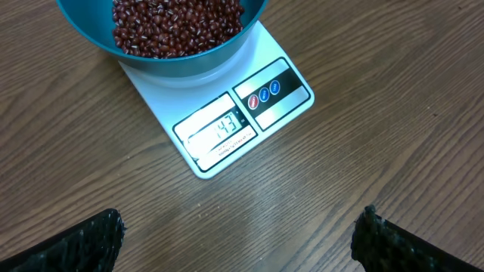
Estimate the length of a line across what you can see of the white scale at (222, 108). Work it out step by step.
Real size ≈ 15.0 cm
Edges: (161, 123), (278, 43)
Size in the image = sqrt((278 - 161)^2 + (123 - 43)^2) = 142 px
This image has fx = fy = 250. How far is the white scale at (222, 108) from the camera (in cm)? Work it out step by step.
Distance = focal length * real size / size in the image = 250 * 15.0 / 142 = 26.4 cm
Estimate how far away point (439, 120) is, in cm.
28.6
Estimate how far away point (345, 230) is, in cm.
25.0
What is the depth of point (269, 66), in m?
0.26
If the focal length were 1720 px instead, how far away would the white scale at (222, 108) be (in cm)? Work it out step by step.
Distance = focal length * real size / size in the image = 1720 * 15.0 / 142 = 181.7 cm
